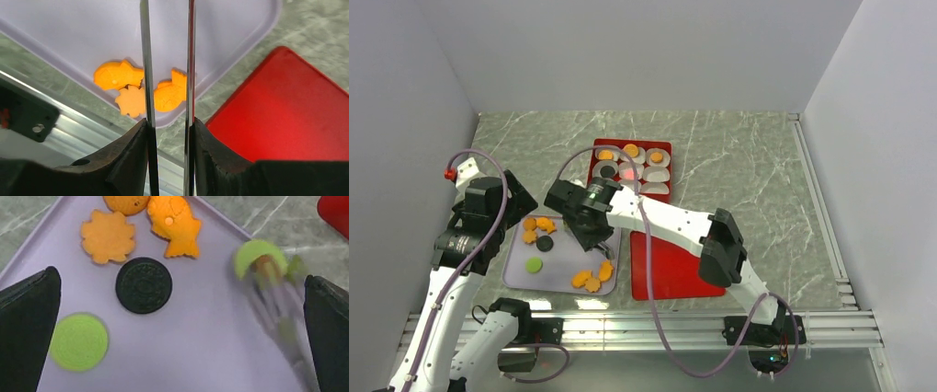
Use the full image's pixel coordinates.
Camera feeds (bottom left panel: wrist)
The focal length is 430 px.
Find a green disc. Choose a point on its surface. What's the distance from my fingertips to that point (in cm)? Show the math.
Where the fingertips would meet: at (180, 282), depth ≈ 14.9 cm
Green disc: at (79, 343), depth ≈ 33.1 cm
Ahead = object depth - fingertip depth = 33.1 - 14.9 = 18.2 cm
Right of the fingertips ≈ -8.6 cm
Down from the fingertips ≈ 6.9 cm
Total distance = √(ahead² + right² + down²) = √(18.2² + (-8.6)² + 6.9²) = 21.3 cm
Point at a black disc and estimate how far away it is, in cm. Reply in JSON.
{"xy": [144, 284], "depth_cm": 34.4}
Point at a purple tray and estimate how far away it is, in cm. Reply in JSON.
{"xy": [210, 382], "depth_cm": 36.9}
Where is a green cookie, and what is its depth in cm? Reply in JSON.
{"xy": [259, 246], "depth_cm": 38.4}
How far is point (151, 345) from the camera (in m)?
0.355
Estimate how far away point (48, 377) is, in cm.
33.0
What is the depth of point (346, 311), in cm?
10.8
